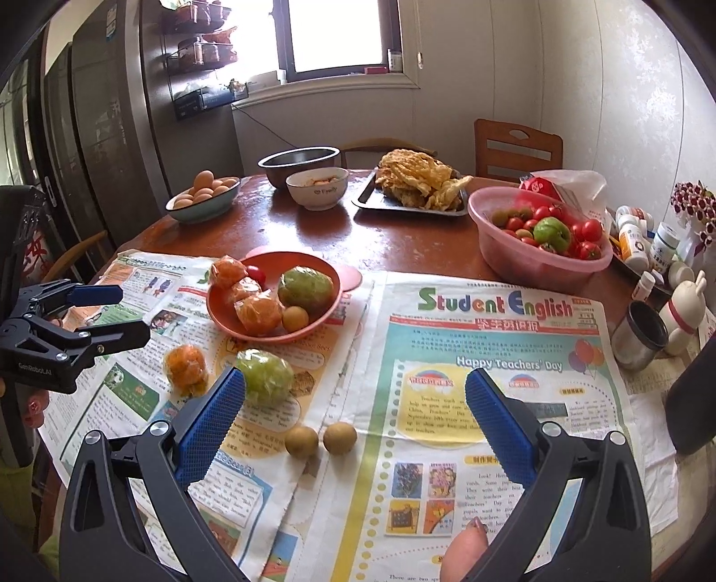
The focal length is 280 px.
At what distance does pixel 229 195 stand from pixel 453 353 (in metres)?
0.517

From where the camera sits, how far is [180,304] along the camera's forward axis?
0.301m

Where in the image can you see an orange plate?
(233, 316)

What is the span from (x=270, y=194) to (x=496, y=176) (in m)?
0.930

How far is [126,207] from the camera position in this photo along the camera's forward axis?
77.7 centimetres

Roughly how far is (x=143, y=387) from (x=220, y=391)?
0.214 m

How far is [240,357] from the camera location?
198 millimetres

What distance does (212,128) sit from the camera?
0.937 meters

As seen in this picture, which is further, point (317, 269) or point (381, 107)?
point (381, 107)

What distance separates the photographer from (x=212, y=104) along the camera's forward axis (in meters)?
0.742

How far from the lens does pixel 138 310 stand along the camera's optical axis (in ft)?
0.994

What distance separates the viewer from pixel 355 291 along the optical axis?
0.302 meters

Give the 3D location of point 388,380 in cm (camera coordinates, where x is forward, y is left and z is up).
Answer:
(21.6, -2.7, -6.9)

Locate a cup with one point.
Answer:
(640, 336)

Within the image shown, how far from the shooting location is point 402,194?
46.4 centimetres

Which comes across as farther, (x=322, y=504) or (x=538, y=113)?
(x=538, y=113)

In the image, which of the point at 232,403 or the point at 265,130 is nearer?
the point at 232,403

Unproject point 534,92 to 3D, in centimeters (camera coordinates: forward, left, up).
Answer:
(82.5, -85.8, 97.3)

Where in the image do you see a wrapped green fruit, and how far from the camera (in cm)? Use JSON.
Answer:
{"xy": [264, 376], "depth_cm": 18.6}

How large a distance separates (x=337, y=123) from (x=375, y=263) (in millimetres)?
1095
